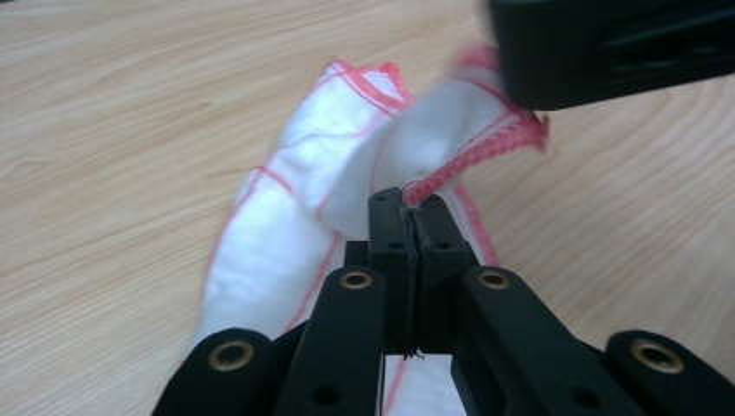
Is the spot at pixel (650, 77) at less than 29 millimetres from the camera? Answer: nope
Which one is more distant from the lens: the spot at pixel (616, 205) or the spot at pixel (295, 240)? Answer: The spot at pixel (616, 205) is more distant.
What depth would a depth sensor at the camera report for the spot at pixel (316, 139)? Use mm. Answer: Close to 215 millimetres.
